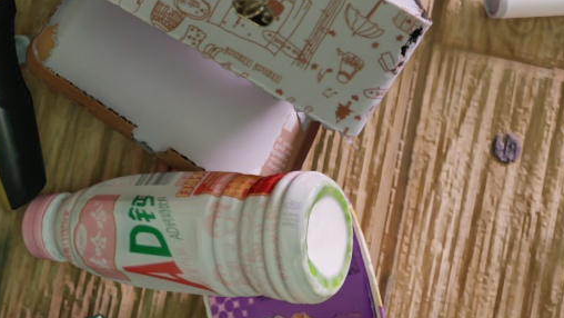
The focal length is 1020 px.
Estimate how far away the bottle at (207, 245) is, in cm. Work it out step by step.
Edge pixels: (22, 237), (353, 237)
Physical span ≈ 18.6 cm
Span in the image = 353 - 22 = 331 px
Depth = focal length · physical span / span in the image = 1020 · 18.6 / 331 = 57.3 cm
